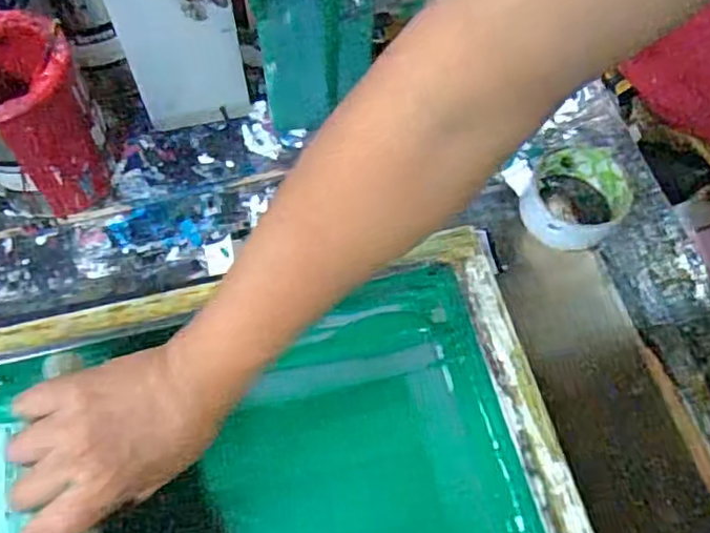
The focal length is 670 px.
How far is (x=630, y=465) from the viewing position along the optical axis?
1.786 ft

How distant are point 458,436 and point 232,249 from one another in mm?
241

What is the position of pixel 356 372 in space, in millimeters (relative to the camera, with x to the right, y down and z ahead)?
(-1, 83, 545)

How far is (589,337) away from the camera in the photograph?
0.585 metres

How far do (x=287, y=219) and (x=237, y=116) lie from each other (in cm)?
30.0

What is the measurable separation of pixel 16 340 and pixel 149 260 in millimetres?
127

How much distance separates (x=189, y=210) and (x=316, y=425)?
0.223 meters

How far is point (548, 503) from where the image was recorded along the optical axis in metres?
0.479

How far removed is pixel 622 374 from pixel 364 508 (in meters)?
0.235

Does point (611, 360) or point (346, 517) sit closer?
point (346, 517)

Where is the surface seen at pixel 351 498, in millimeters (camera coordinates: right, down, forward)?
(-5, 172, 519)

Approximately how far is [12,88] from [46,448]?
273 mm

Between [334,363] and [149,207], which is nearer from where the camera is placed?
[334,363]

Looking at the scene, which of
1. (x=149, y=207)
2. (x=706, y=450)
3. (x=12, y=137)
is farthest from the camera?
(x=149, y=207)

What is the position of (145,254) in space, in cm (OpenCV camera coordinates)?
(-18.9, -1.2, 58.6)

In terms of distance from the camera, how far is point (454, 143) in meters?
0.334

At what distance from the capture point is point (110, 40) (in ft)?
1.833

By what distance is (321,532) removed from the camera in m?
0.508

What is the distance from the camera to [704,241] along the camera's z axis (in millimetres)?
577

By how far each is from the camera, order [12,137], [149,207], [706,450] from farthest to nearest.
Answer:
1. [149,207]
2. [706,450]
3. [12,137]

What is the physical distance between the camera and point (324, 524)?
511 mm

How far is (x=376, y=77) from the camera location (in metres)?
0.335
